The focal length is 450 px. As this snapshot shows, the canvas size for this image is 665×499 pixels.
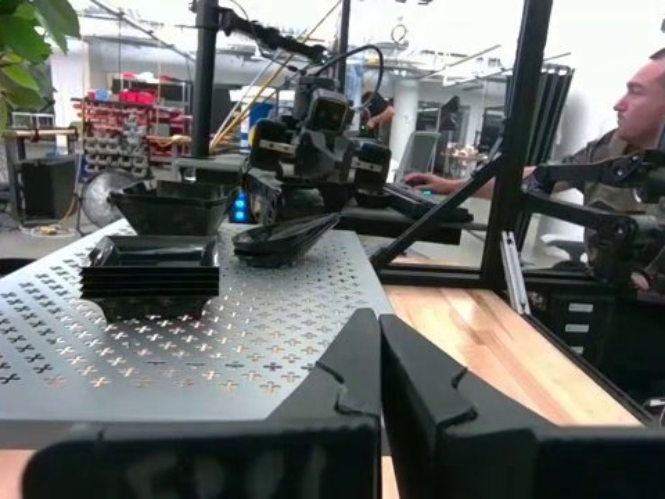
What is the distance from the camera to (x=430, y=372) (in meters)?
0.074

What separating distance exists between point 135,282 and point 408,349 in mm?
174

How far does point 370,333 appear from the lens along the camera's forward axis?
9.1 cm

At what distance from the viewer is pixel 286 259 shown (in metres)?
0.345

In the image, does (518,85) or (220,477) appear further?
(518,85)

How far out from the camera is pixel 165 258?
0.774ft

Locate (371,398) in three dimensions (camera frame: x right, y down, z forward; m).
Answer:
(0.006, 0.022, 0.066)

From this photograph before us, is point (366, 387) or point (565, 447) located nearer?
point (565, 447)

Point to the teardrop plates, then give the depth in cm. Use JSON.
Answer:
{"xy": [287, 239], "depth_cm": 34.1}

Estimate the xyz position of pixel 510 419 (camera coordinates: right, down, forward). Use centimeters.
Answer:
(2.4, 2.3, 5.9)

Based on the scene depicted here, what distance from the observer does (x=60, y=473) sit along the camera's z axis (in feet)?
0.120

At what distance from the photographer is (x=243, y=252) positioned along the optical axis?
335 millimetres

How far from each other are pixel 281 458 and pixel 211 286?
200mm

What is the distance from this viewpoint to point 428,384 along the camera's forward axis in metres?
0.070

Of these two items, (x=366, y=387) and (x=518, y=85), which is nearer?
(x=366, y=387)

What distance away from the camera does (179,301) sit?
0.743 ft
